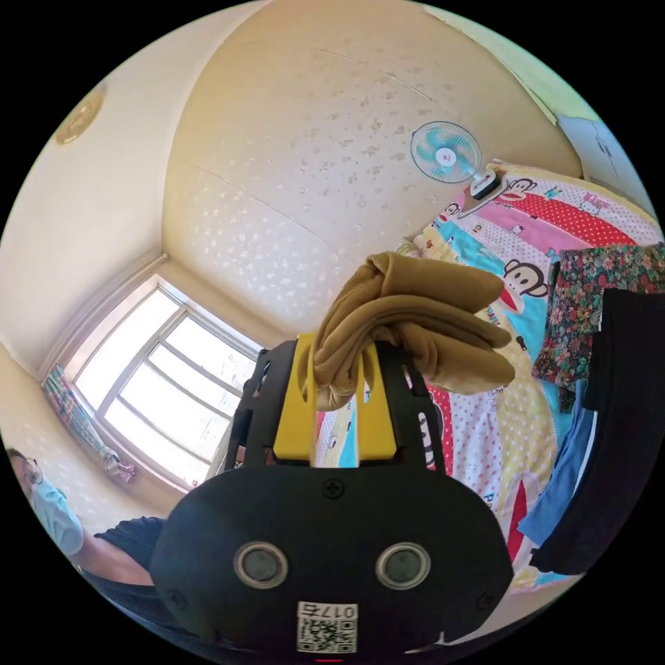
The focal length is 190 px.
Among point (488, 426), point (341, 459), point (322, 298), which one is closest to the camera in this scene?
point (488, 426)

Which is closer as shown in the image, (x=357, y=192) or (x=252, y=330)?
(x=357, y=192)

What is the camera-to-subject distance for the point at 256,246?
161.5 centimetres

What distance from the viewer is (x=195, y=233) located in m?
1.62

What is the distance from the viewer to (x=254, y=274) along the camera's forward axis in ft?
6.09

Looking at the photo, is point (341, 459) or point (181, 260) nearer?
point (341, 459)

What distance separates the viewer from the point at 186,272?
80.07 inches

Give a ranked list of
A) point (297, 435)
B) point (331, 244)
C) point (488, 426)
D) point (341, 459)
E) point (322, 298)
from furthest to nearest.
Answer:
1. point (322, 298)
2. point (331, 244)
3. point (341, 459)
4. point (488, 426)
5. point (297, 435)

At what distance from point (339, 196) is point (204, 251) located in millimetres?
1603

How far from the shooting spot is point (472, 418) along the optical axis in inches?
14.00

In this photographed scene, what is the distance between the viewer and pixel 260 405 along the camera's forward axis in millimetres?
73

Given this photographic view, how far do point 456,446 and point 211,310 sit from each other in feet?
8.21

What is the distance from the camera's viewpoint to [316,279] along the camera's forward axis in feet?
5.67

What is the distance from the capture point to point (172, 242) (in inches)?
68.73

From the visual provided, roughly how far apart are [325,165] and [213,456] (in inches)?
106.58

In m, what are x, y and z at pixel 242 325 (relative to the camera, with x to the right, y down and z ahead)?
(-1.081, -0.164, 2.186)

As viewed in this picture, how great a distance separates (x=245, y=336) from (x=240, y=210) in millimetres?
1362

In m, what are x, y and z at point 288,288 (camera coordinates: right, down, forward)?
(-0.446, -0.511, 1.881)

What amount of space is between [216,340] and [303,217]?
1781 mm

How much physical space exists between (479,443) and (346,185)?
4.979ft

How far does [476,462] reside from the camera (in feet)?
0.94

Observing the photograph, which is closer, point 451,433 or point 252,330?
point 451,433

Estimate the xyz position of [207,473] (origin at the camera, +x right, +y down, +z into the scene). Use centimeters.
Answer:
(-123.1, 130.9, 140.1)
